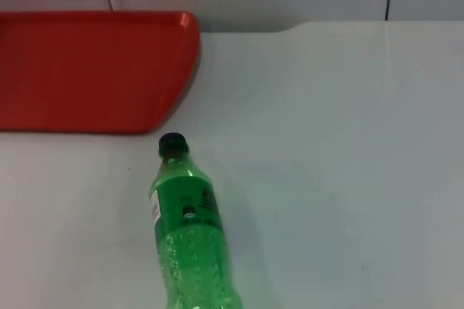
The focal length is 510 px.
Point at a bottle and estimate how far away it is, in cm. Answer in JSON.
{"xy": [202, 295], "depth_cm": 37.1}
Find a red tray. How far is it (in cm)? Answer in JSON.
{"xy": [91, 72], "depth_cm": 67.5}
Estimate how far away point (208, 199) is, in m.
0.455
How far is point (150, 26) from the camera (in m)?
0.741
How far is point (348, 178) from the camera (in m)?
0.534
